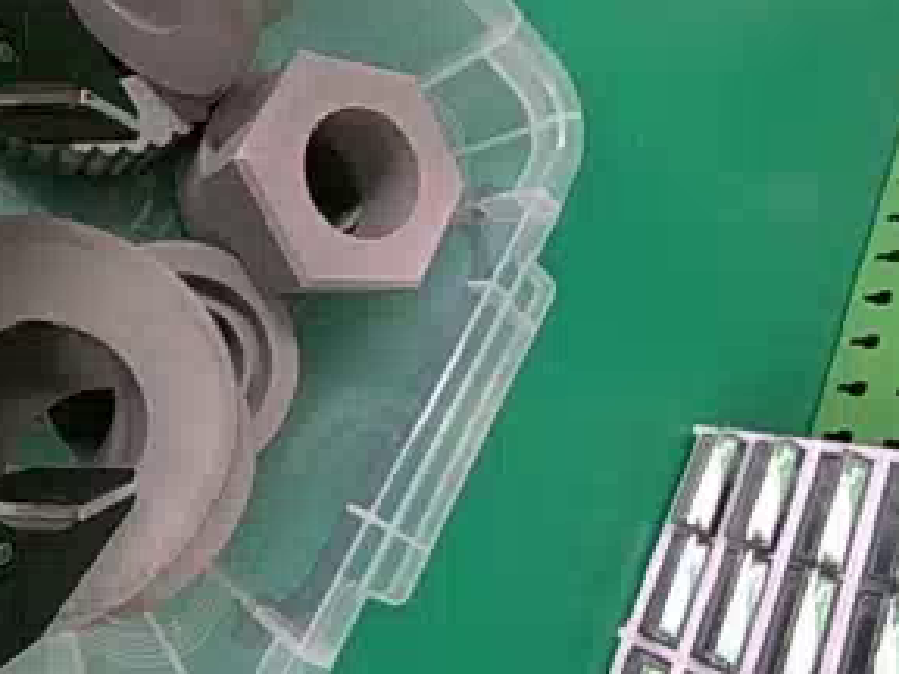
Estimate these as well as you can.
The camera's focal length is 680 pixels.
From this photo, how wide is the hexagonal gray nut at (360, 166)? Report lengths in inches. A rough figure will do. 4 in
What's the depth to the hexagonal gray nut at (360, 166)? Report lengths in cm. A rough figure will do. 31 cm
